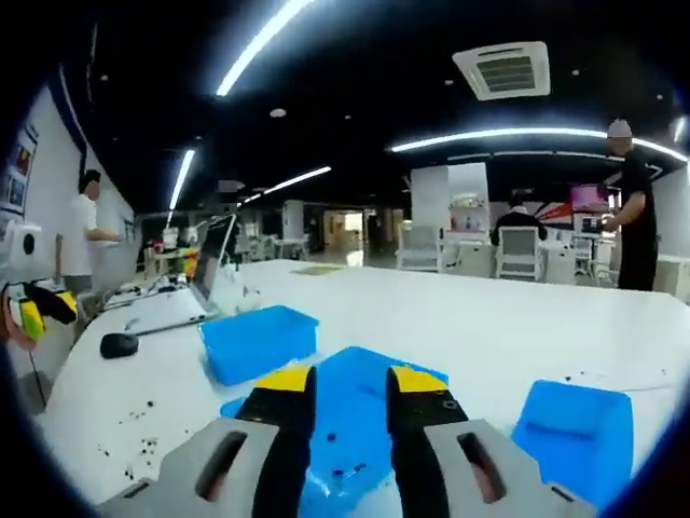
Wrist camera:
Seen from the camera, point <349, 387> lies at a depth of 227 millimetres.
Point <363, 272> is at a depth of 997 millimetres.
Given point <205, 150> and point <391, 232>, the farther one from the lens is point <391, 232>.
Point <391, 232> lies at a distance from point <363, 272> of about 3626 millimetres.
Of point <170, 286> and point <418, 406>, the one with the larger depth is point <170, 286>.
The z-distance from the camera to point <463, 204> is 3361 millimetres.
